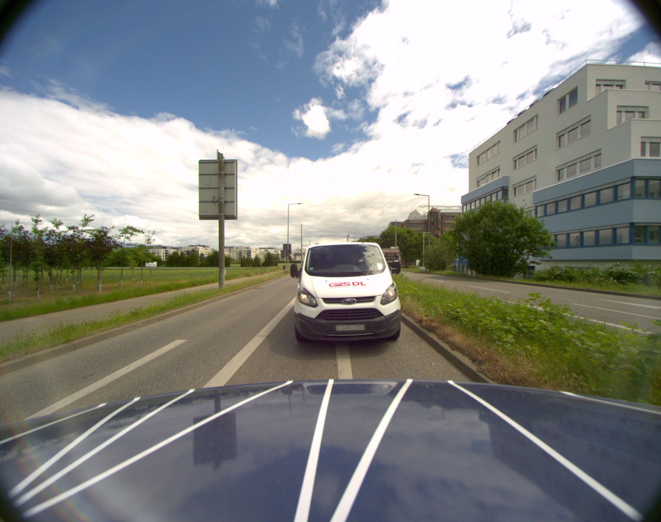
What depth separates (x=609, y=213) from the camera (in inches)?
786

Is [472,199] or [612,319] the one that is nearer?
[612,319]

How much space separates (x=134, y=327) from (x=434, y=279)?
62.3ft

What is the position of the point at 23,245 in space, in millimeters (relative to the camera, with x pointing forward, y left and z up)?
(16962, 22545, 1350)

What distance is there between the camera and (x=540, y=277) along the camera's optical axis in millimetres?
18607

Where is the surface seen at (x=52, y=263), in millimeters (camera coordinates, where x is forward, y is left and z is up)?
(17076, 20528, 0)

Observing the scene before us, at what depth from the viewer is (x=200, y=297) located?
977 centimetres

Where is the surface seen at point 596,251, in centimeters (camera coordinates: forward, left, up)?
(2100, -2389, 107)

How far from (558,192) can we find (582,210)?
3.44 meters

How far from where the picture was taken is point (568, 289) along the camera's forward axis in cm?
1148

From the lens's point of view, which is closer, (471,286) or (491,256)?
(471,286)

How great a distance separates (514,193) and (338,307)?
38729mm

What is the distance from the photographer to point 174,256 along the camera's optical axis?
7098 cm

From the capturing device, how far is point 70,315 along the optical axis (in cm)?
1003

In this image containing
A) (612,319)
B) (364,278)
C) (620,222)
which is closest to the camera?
(364,278)

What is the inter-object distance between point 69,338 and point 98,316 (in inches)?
261

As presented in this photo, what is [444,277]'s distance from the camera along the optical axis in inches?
856

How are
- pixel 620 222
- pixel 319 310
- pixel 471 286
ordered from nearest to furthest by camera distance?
pixel 319 310 → pixel 471 286 → pixel 620 222

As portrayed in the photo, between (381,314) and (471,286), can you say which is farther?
(471,286)

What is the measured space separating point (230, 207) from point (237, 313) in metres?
7.84

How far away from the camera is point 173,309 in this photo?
771cm

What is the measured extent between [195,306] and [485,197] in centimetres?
4196

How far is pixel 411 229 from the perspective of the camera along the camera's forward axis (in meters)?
75.9
